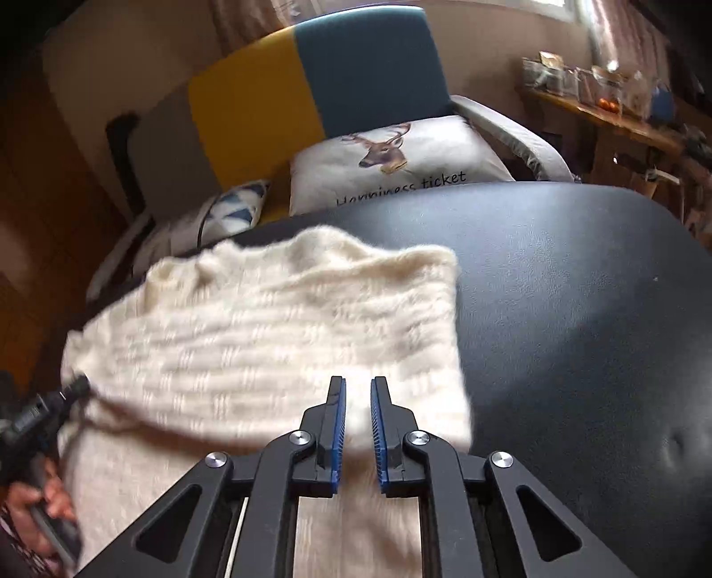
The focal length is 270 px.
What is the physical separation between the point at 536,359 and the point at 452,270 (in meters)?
0.086

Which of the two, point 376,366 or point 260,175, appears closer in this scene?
point 376,366

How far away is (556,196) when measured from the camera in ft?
0.785

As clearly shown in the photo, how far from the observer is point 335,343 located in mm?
172

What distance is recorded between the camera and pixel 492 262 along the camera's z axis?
0.678 ft

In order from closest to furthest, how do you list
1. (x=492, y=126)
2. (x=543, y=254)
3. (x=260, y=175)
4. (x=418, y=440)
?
(x=418, y=440)
(x=543, y=254)
(x=492, y=126)
(x=260, y=175)

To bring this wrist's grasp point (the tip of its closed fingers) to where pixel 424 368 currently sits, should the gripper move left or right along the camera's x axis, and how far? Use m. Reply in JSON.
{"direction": "right", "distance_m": 0.035}

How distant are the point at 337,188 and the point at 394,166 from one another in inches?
5.07

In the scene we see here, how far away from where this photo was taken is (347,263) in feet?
0.687

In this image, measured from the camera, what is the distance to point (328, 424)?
0.090 m

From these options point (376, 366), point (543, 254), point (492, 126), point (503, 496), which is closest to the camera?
point (503, 496)

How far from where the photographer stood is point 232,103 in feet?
1.886

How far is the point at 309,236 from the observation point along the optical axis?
0.238 meters

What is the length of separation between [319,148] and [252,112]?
253 mm

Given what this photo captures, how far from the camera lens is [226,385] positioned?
0.502ft

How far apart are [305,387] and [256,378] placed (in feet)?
0.110

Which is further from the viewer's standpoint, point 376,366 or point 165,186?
point 165,186

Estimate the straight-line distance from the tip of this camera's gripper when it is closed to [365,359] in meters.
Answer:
0.031

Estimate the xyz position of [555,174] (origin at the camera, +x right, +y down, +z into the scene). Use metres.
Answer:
(0.311, -0.212, 0.307)

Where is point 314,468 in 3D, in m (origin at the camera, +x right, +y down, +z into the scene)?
(-0.013, 0.047, 0.071)

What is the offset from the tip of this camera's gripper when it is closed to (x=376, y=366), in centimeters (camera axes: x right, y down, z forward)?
(1.0, -0.4, 2.5)

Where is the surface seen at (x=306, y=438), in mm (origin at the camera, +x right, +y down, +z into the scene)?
(-16, 41, 79)

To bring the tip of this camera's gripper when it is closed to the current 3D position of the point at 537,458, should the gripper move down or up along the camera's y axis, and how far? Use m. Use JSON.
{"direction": "down", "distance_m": 0.049}

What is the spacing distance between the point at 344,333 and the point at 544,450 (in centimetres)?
14.8

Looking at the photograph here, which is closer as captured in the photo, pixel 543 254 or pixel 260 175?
pixel 543 254

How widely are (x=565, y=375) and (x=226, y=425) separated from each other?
21.2 cm

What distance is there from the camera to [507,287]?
18.9 cm
